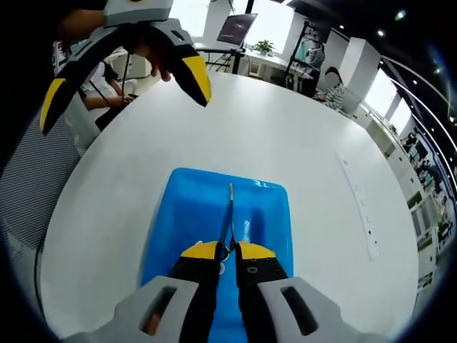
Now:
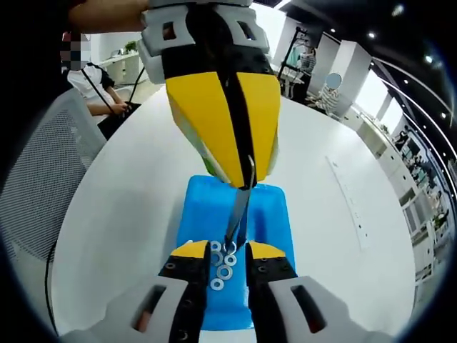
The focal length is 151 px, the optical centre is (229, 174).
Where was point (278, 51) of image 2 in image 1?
[287, 45]
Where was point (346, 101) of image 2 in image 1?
[356, 99]
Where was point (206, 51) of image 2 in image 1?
moved
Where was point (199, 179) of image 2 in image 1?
[184, 172]
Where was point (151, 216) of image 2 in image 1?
[136, 213]
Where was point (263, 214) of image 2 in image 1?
[261, 215]
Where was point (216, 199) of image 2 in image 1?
[206, 196]
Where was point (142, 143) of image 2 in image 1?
[135, 134]
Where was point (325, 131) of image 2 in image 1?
[335, 127]
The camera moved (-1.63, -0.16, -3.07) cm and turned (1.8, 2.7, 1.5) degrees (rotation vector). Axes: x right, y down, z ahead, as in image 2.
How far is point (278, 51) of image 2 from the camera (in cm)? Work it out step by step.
In image 1: (287, 45)
Lens distortion: too large to triangulate
Depth by eye ≈ 274.1 cm
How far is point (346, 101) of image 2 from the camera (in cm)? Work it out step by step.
In image 1: (356, 99)
Lens distortion: too large to triangulate
Depth by eye ≈ 159.0 cm
